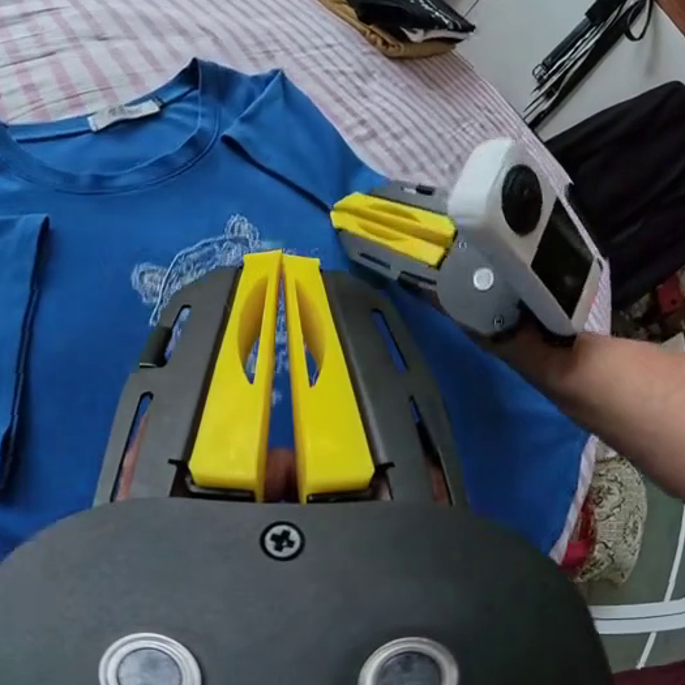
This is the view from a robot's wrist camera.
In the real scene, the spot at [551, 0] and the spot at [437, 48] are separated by 100.0 cm, point to point.
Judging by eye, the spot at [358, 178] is 42.5 cm from the camera.
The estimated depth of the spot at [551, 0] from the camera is 99.2 cm.
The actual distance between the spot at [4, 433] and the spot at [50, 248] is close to 14.9 cm.
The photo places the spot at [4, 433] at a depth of 17.3 cm.
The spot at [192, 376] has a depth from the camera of 7.9 cm.
